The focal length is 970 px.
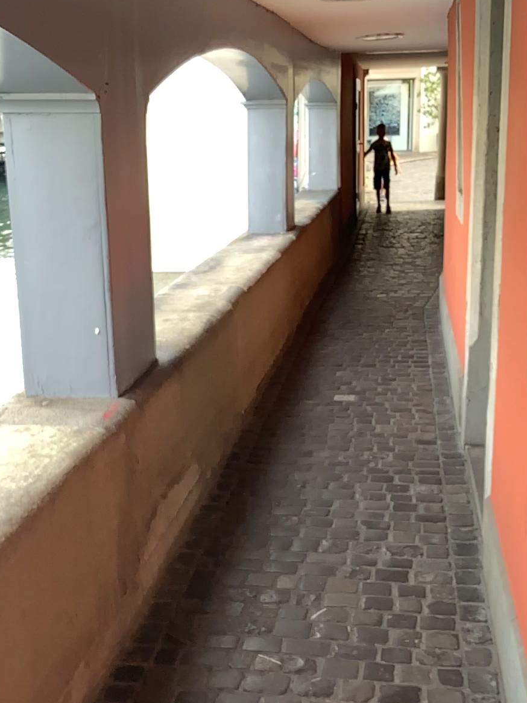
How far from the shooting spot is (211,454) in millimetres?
3936

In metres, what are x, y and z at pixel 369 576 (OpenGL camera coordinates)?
(0.34, -0.73, -3.09)

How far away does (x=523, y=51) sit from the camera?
102 inches

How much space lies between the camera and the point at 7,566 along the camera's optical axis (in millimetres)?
2006

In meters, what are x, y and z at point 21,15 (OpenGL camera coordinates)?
(-0.53, 0.74, -2.18)

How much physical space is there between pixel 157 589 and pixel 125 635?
29 centimetres

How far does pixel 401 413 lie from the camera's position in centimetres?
469

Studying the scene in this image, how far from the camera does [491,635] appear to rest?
2.64 meters

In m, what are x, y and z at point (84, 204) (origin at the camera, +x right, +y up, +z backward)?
(-0.52, 0.42, -2.83)

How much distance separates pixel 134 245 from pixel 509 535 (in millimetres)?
1456

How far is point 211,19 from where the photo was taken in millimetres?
4056

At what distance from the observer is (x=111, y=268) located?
2947 mm

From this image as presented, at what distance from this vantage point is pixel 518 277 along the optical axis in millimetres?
2716

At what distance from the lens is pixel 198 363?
377 centimetres

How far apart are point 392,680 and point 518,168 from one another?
4.75 ft
